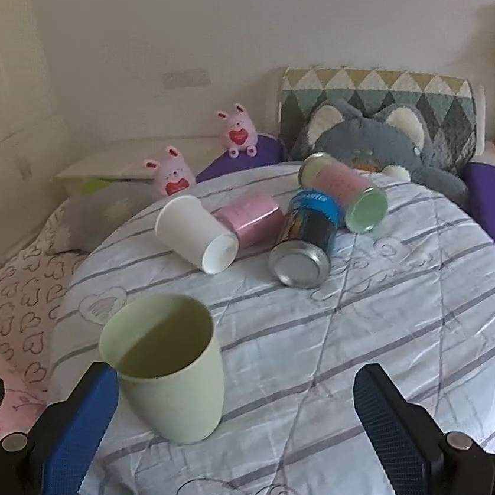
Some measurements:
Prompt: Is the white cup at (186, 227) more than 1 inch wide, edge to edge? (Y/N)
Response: Y

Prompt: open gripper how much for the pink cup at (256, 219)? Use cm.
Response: 6.4 centimetres

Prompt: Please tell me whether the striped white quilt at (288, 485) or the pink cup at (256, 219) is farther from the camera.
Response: the pink cup

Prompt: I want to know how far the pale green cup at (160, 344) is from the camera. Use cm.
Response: 26.9 centimetres

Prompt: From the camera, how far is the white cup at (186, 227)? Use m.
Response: 0.412 metres

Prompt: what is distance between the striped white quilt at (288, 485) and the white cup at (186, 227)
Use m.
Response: 0.291 metres

